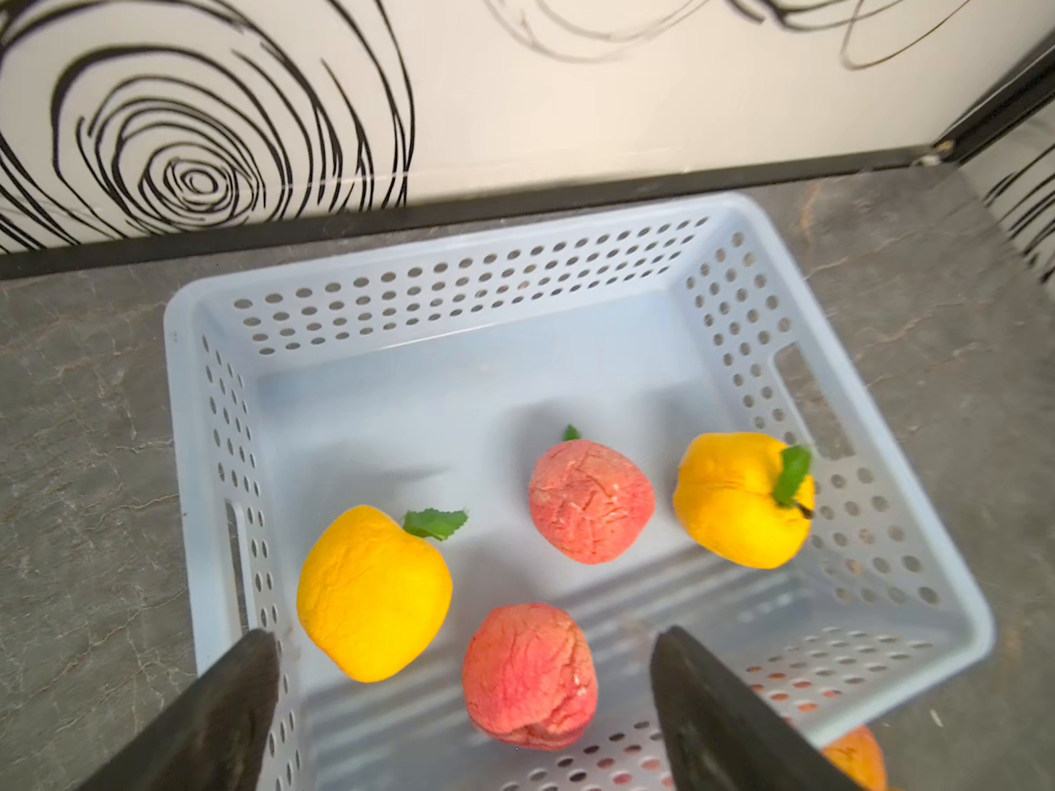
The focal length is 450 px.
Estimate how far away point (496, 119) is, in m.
0.334
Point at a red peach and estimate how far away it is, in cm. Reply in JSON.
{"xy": [527, 666], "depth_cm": 19.9}
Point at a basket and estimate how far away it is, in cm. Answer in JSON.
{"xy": [384, 376], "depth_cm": 29.1}
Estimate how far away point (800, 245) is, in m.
0.396
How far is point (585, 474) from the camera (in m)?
0.236
